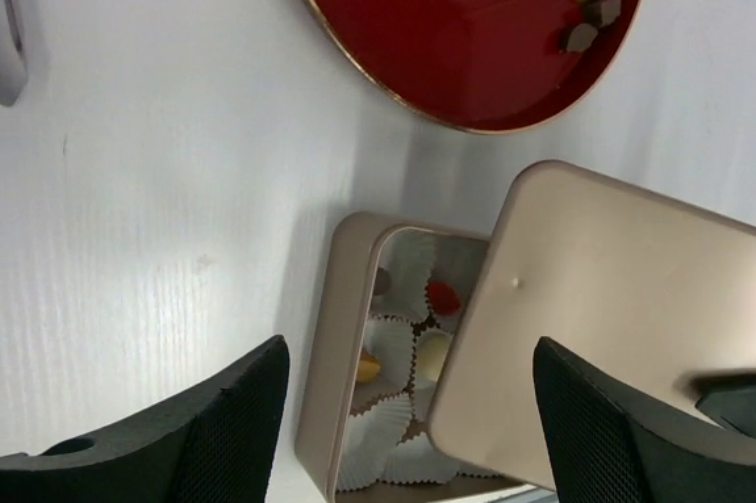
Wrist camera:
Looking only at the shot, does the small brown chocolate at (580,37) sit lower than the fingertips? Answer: No
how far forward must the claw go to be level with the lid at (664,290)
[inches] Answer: 3.4 in
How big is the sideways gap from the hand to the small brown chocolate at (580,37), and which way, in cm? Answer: Right 12.3 cm
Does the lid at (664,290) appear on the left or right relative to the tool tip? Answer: Right
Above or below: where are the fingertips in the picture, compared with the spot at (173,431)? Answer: Above
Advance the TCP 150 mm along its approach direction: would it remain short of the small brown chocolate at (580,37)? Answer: Yes
